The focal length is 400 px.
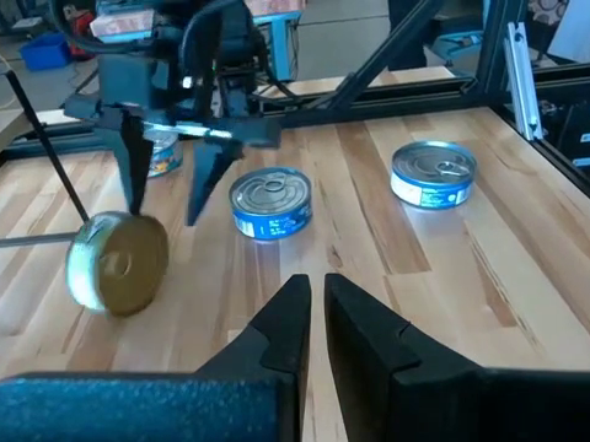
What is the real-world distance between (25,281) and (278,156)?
31.7 cm

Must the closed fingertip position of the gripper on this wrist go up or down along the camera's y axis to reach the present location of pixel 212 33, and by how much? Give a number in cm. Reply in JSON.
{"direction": "up", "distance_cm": 16.8}

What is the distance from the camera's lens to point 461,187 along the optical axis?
400 mm

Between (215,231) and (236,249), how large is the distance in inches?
1.58

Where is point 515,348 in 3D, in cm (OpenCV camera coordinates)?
(15.6, 9.0, 28.4)

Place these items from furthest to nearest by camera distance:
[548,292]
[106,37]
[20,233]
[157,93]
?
[106,37], [20,233], [548,292], [157,93]

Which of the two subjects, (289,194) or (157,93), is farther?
(289,194)

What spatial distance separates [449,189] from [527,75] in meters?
0.243

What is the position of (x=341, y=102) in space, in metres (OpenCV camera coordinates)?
(0.066, -0.171, 0.578)

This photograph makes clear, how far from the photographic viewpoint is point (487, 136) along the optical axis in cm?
51.9

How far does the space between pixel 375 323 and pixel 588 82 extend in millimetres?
687

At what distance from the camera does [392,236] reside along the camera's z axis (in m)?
0.385

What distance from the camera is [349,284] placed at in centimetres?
9.9

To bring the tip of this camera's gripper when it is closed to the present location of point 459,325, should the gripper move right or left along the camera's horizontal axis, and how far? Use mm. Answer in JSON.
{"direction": "right", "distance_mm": 116}

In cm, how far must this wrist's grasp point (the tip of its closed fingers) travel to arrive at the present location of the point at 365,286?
23.9

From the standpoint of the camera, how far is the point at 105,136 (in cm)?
32.7

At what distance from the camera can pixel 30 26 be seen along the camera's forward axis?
166.86 inches

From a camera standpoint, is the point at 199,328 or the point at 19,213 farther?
the point at 19,213

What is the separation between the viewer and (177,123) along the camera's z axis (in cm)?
32.6

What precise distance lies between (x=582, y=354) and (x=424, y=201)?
0.185 m

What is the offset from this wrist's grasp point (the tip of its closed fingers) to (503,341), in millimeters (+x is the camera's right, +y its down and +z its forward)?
(143, 67, 179)

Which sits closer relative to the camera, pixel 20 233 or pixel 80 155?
pixel 20 233

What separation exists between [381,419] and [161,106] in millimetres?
271

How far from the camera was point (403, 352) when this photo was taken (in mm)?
64

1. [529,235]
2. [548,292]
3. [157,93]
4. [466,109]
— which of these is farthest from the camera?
[466,109]

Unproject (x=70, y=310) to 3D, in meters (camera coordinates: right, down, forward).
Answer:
(-0.199, 0.079, 0.345)

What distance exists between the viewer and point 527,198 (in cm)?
41.4
